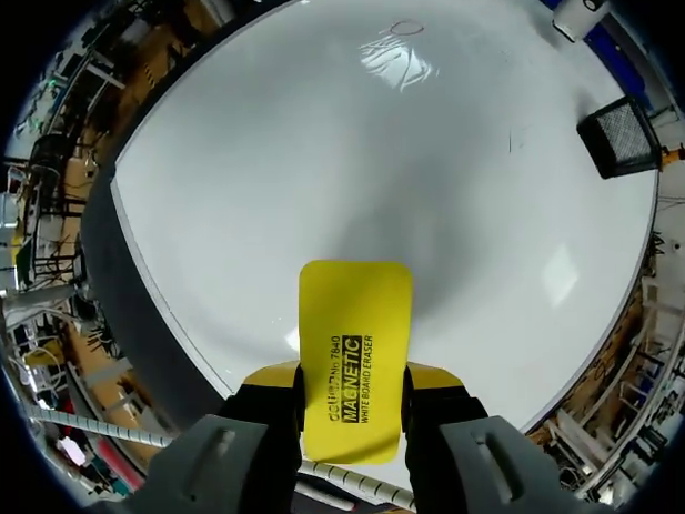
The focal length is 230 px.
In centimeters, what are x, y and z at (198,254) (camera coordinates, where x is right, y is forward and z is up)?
(-12.2, 17.2, 0.3)

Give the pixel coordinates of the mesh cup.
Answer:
(625, 133)

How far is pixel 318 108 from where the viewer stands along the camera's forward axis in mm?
158

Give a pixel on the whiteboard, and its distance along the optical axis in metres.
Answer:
[325,160], 0.159 metres

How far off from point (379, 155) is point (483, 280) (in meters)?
0.12

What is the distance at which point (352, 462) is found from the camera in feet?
0.27

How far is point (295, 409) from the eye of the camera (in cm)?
7.0

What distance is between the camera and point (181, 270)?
0.17 metres

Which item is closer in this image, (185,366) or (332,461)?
(332,461)

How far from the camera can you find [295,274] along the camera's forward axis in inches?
6.44

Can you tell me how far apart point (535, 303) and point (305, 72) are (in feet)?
0.92

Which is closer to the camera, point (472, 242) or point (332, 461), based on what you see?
point (332, 461)

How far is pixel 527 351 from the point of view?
0.15 metres

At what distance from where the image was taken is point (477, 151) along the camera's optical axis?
0.481 feet

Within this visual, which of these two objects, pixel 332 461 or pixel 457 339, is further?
pixel 457 339

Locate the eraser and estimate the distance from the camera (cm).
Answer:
(354, 360), 8.8 cm

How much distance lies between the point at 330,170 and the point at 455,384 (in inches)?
5.87

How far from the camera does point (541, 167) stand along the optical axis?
0.14 meters

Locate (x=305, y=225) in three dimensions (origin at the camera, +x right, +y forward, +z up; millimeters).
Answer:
(-26, 162, 22)

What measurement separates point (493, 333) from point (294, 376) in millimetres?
155
